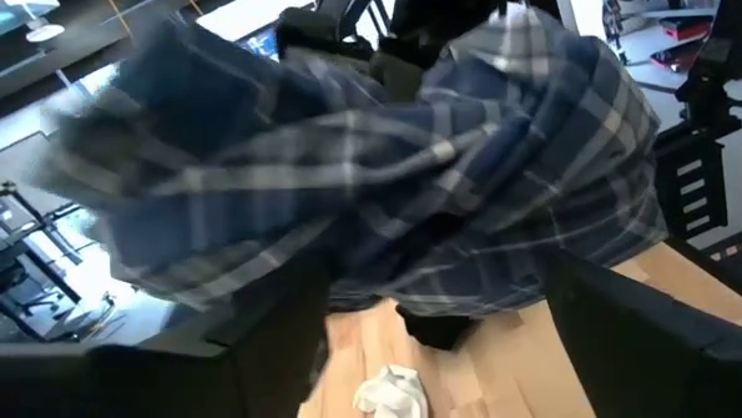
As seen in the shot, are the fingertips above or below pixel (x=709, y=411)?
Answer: In the shot, the fingertips are above pixel (x=709, y=411).
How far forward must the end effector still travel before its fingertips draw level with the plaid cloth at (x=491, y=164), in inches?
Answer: 0.2in in the pointing direction.
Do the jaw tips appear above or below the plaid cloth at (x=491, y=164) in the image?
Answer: In the image, the jaw tips are below the plaid cloth at (x=491, y=164).
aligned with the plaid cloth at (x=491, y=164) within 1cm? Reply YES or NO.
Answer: NO.
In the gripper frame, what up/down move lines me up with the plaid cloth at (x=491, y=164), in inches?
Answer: The gripper should go 1.1in up.
